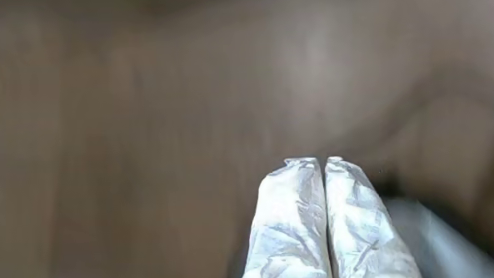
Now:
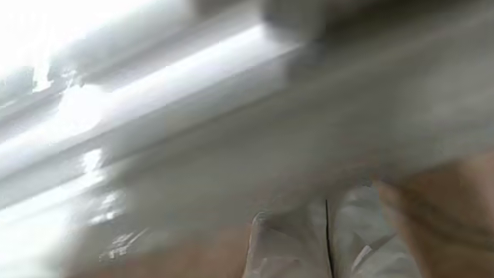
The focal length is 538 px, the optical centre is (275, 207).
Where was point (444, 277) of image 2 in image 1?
out of view
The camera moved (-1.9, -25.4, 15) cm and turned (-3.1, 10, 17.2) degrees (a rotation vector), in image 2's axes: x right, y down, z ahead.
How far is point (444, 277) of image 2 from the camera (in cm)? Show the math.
In image 1: out of view, so can't triangulate
Depth ≈ 72.9 cm
